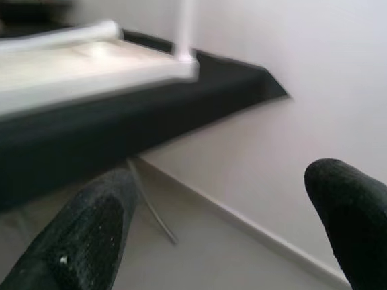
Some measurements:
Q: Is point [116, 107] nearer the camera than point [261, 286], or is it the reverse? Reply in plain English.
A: Point [116, 107], it seems.
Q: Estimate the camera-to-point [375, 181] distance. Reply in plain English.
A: Around 7.6 cm.
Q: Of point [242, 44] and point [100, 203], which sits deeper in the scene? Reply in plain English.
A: Point [242, 44] is the more distant one.
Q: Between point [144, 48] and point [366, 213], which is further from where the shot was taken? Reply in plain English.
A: Farther: point [144, 48]
